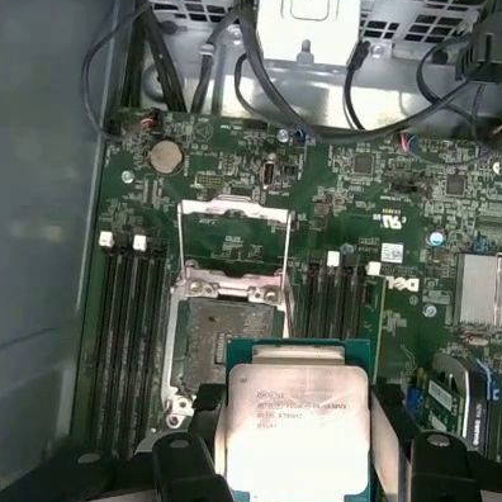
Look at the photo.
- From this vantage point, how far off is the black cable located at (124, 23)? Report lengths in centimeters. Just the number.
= 30.3
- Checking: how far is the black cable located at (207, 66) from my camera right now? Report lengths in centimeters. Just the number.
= 33.4
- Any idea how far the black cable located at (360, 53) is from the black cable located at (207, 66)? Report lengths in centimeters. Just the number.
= 10.0
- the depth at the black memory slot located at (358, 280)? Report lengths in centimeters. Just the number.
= 30.2
